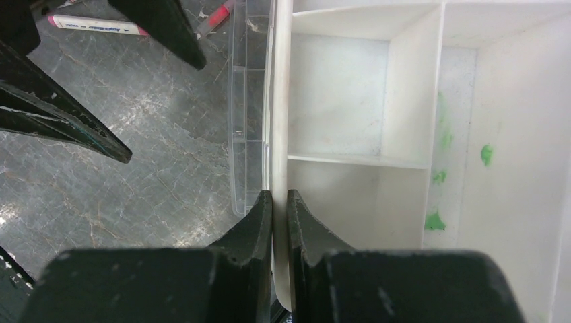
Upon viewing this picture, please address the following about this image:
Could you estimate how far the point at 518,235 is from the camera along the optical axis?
0.208 meters

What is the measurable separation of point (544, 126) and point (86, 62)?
0.429 metres

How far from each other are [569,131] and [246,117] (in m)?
0.281

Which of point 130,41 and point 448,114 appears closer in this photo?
point 448,114

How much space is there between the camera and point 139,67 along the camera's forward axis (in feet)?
1.090

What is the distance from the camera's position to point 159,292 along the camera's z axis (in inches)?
1.22

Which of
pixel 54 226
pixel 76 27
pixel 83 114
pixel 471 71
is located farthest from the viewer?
pixel 54 226

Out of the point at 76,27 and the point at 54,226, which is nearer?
the point at 76,27

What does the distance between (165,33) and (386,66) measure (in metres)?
0.165

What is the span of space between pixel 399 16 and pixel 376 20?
0.58 inches

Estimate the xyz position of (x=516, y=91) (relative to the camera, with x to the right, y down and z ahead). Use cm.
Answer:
(17.0, -5.2, 21.0)

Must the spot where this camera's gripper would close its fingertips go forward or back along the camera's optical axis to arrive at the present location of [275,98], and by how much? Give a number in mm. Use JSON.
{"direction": "back", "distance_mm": 18}

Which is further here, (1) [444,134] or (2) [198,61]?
(1) [444,134]

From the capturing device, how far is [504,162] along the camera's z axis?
0.712 feet

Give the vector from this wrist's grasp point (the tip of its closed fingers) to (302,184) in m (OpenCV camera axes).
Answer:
(0.015, -0.001, 0.063)

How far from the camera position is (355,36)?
21.5cm

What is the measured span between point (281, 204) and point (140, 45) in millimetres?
307

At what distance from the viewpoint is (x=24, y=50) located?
164mm

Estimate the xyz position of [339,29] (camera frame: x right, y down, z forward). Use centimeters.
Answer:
(3.9, -9.5, 20.6)

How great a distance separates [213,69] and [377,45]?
195mm

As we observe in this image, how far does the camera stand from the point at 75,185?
0.337 m

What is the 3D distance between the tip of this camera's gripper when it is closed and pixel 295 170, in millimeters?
63

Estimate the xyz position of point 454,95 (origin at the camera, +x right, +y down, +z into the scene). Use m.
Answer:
(0.140, -0.055, 0.237)

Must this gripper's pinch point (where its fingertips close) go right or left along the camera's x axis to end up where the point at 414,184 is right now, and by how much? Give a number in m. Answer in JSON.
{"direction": "right", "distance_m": 0.088}

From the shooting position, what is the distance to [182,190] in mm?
350

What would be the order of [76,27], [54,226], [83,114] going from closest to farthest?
[83,114]
[76,27]
[54,226]

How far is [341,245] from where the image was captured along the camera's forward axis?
79 millimetres
